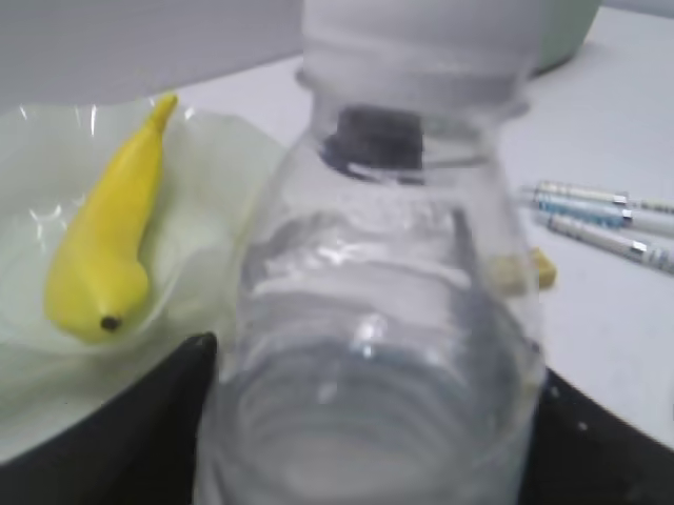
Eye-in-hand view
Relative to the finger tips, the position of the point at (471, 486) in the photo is lower.
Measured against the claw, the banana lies left.
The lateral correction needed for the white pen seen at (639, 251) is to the right.
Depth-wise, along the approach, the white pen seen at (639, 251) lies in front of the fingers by 15 cm.
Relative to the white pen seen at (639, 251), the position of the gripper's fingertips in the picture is lower.
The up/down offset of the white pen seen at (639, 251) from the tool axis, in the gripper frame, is 3 cm down.
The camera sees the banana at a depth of 17 cm.
